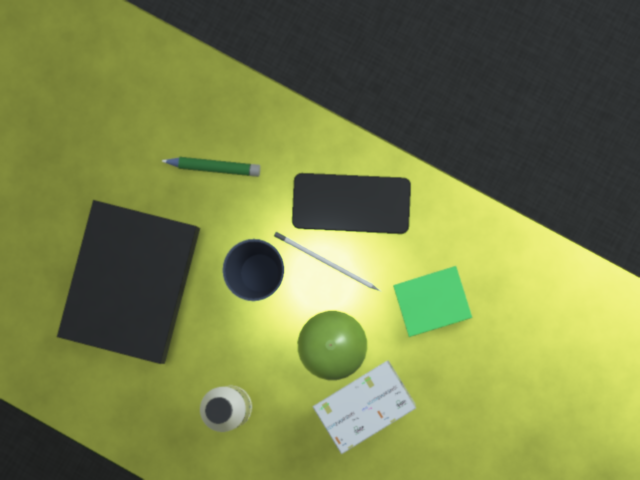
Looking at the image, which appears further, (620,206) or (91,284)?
(620,206)

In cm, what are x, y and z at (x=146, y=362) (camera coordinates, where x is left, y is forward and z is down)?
(21.0, 199.7, 14.8)

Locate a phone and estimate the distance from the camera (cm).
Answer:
(351, 203), 198.8 cm

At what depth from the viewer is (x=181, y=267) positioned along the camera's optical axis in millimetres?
1965

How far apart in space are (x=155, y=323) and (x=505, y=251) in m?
0.427

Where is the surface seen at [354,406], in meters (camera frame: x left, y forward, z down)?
(-0.038, 1.824, 0.184)

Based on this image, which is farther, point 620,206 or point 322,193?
point 620,206

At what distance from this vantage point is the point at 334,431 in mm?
1824

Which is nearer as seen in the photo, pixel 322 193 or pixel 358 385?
pixel 358 385

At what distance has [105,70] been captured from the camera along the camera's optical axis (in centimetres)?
202.4

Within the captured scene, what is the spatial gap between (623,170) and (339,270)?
0.970 metres

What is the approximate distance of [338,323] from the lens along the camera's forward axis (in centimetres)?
191.7

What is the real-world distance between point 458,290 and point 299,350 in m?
0.200

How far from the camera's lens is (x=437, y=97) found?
283.2 centimetres

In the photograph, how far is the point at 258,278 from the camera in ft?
6.535

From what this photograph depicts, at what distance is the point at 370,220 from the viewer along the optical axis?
198.5 centimetres

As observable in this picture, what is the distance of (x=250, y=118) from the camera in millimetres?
2010

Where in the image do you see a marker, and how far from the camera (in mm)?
[215, 166], 1993 mm

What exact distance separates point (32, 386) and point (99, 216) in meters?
0.224
